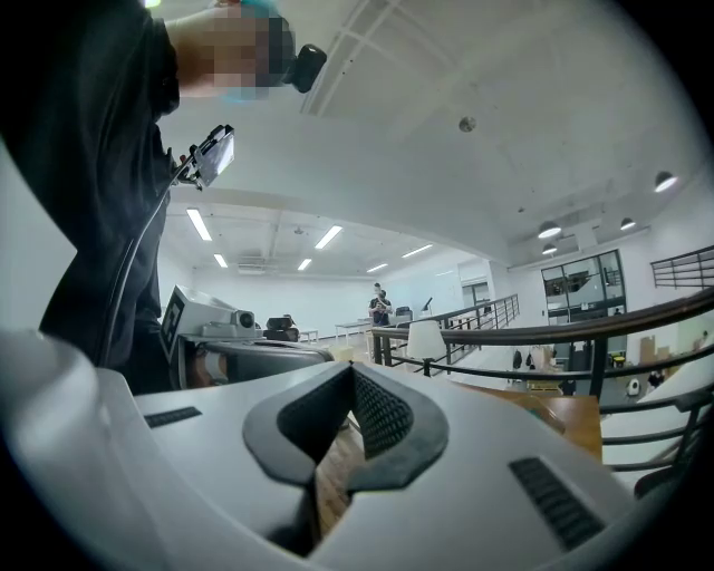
Tell me how far into the scene the surface at (365, 297) sits, measured from the camera. Answer in a sentence. -> Measured from the camera, the surface at (365, 297) is 704 cm away.
Which of these two is further from the camera: the surface at (312, 220), the surface at (341, 300)? Answer in a sentence. -> Of the surface at (312, 220) and the surface at (341, 300), the one sitting further away is the surface at (341, 300).
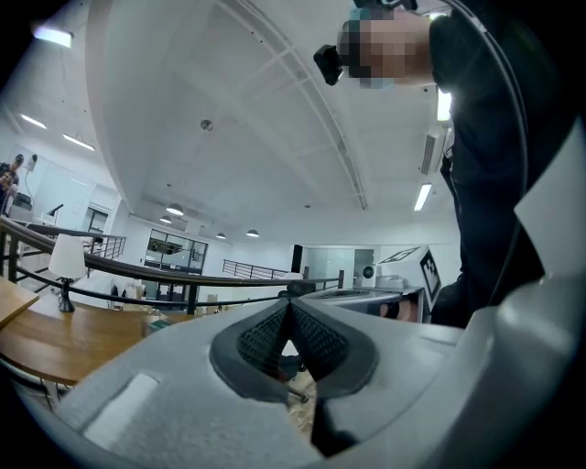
Tell me how far into the scene the surface at (222, 154) sits, measured from the camera. Answer in a sentence. -> Measured from the camera, the surface at (222, 154) is 296 cm away.
Which of these two is further from the camera: the surface at (326, 175), the surface at (313, 105)? Answer in a sentence. -> Of the surface at (326, 175) and the surface at (313, 105), the one sitting further away is the surface at (326, 175).
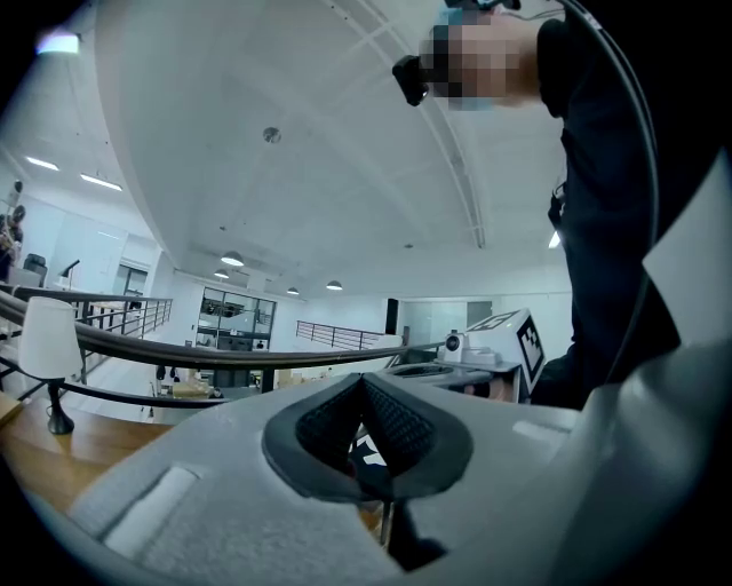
Tell me how far into the scene the surface at (315, 182) sits, measured from the camera. Answer in a sentence. -> Measured from the camera, the surface at (315, 182) is 280 cm away.
Which of these two is further from the camera: the surface at (225, 198), the surface at (222, 333)? Answer in a sentence. -> Of the surface at (225, 198) and the surface at (222, 333), the one sitting further away is the surface at (222, 333).
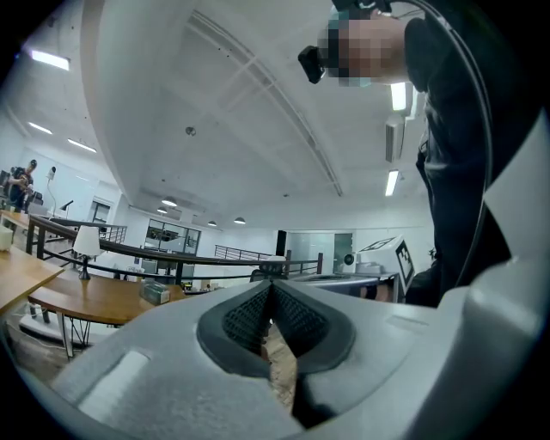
Tell me how far into the scene the surface at (304, 106) sits, measured from the camera. Answer in a sentence. -> Measured from the camera, the surface at (304, 106) is 176 cm away.
Which of these two is further from the camera: the surface at (158, 227), the surface at (320, 145)? Answer in a sentence. -> Of the surface at (158, 227) and the surface at (320, 145), the one sitting further away is the surface at (158, 227).
